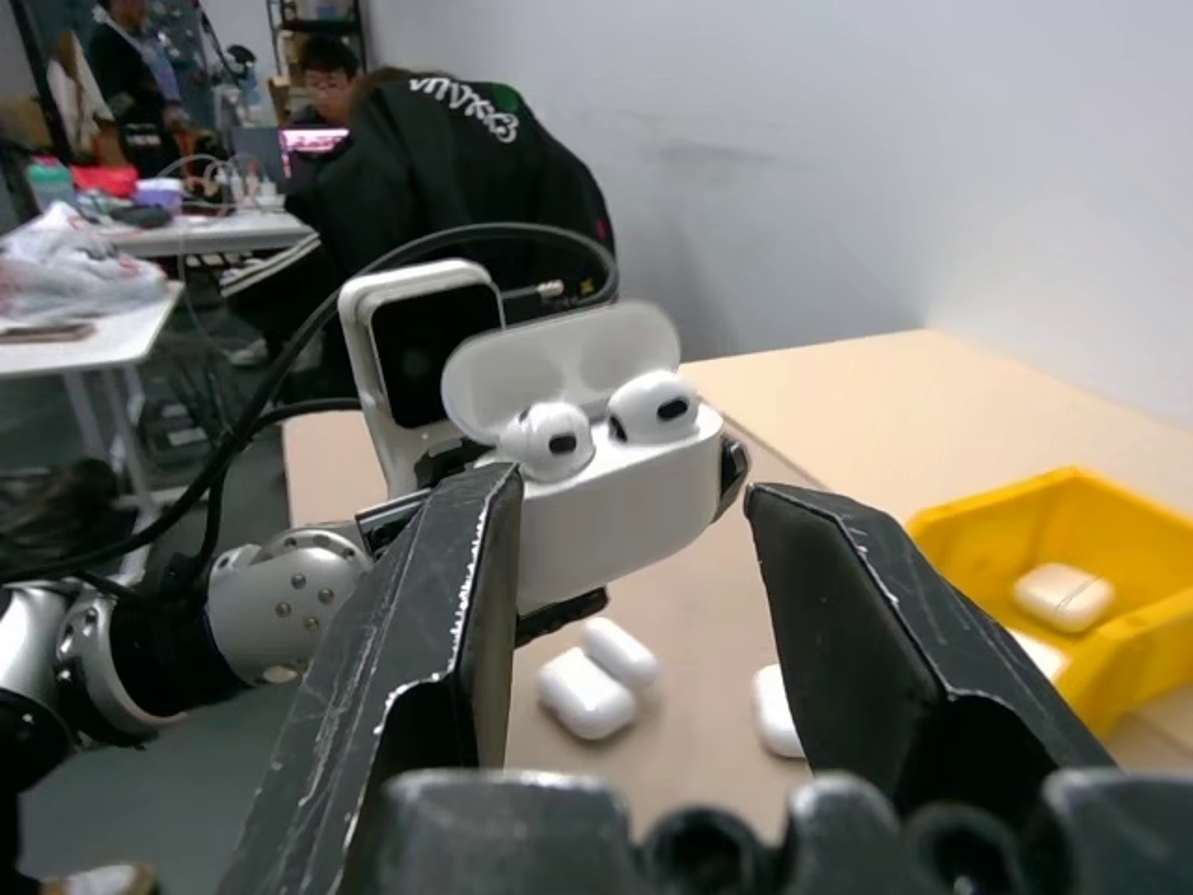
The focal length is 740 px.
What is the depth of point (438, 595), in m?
0.065
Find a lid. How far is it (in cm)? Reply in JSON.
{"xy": [573, 358], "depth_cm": 14.8}
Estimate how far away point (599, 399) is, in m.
0.150
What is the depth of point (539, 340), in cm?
14.7
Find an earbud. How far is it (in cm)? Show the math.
Location: (548, 439)
Opposite edges: (522, 413), (579, 470)
Apparent size = √((579 - 522)² + (470 - 413)²) = 81 px
Real size ≈ 1.4 cm
Depth = focal length · real size / apparent size = 740 · 1.4 / 81 = 12.8 cm
